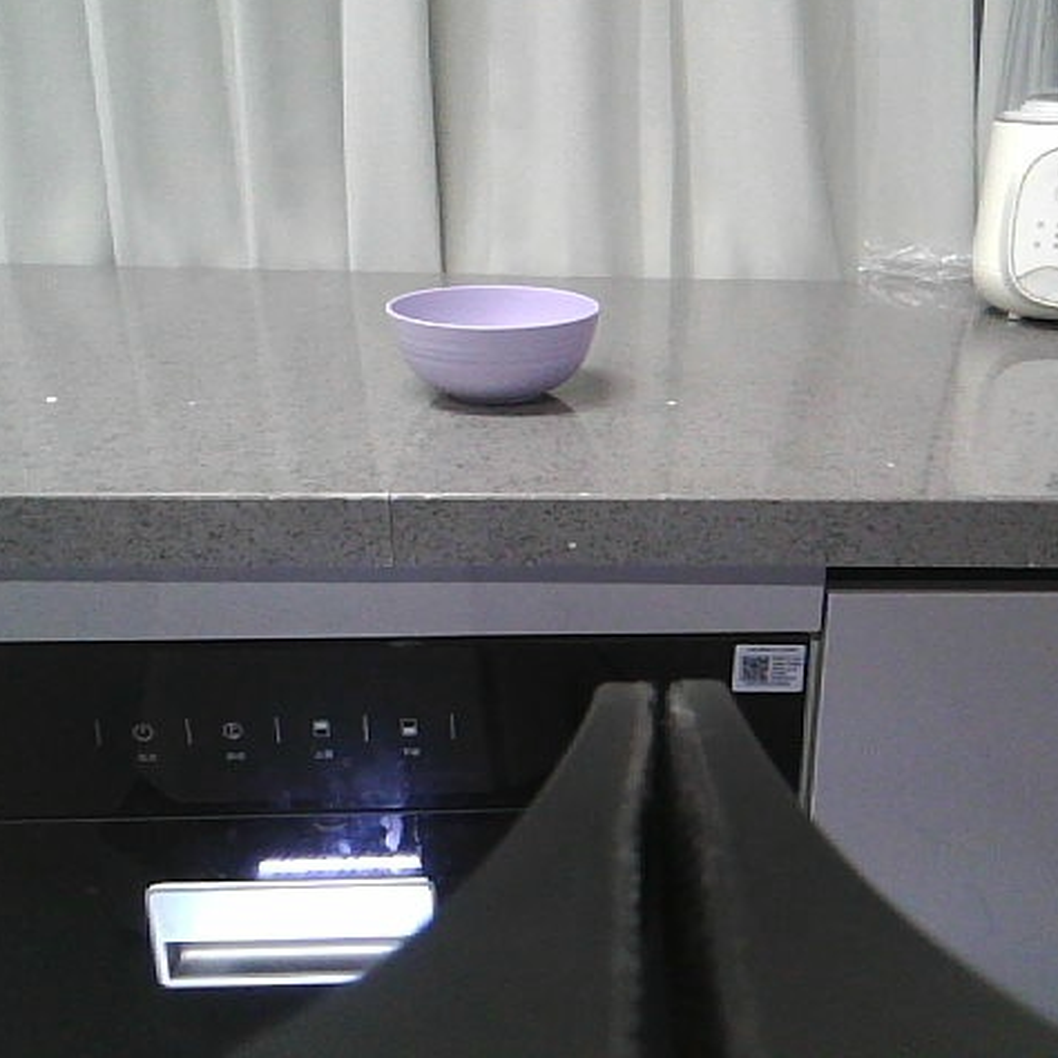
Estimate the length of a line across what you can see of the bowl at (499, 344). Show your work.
Actual span ≈ 11.3 cm
Edge pixels: (400, 344), (588, 344)
Span in the image = 588 - 400 = 188 px
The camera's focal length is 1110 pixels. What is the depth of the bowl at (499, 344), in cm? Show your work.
Depth = focal length · actual span / span in the image = 1110 · 11.3 / 188 = 66.7 cm
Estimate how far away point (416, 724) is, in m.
0.61
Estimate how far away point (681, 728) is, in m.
0.10
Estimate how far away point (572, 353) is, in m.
0.68
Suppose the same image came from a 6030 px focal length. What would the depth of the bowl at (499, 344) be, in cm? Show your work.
Depth = focal length · actual span / span in the image = 6030 · 11.3 / 188 = 362.4 cm
